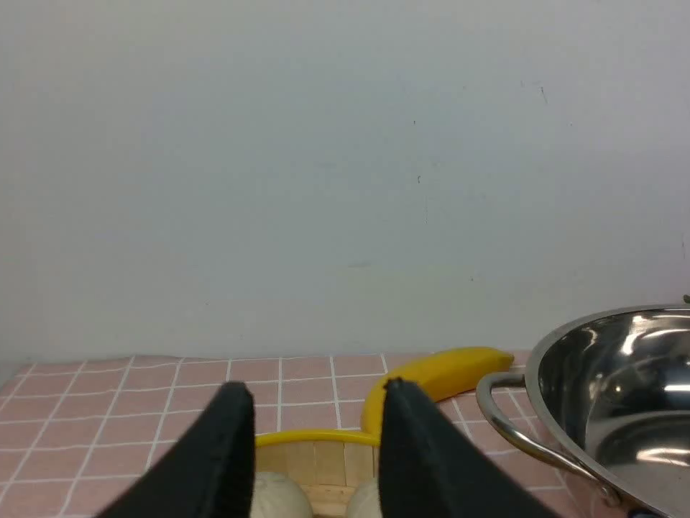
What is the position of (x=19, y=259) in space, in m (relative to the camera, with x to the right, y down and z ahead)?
(-0.297, 0.000, 0.578)

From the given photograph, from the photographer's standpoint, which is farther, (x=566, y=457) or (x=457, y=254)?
(x=457, y=254)

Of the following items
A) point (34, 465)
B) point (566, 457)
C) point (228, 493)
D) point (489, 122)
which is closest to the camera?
point (228, 493)

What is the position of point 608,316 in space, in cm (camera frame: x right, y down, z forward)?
(19.6, 4.3, 49.8)

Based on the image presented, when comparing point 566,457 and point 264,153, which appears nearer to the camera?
point 566,457

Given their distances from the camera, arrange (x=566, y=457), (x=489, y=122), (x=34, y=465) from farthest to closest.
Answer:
(x=489, y=122) → (x=34, y=465) → (x=566, y=457)

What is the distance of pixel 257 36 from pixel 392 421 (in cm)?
46.1

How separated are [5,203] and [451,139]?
1.281 ft

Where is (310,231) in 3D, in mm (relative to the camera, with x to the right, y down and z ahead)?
(-31, -25, 573)

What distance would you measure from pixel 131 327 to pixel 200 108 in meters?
0.22

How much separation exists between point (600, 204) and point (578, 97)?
0.09 meters

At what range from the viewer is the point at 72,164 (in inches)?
21.53

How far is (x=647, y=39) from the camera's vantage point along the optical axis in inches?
20.54

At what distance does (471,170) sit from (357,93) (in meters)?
0.12

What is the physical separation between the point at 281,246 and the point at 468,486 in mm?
503

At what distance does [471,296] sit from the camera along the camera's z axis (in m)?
0.60

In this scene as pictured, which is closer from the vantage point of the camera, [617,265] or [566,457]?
[566,457]

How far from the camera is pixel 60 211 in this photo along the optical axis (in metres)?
0.56

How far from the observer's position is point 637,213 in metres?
0.57

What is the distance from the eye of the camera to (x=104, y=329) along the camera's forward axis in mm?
604

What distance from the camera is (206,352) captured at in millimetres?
614

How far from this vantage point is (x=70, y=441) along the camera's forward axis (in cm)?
48.4

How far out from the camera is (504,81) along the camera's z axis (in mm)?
530
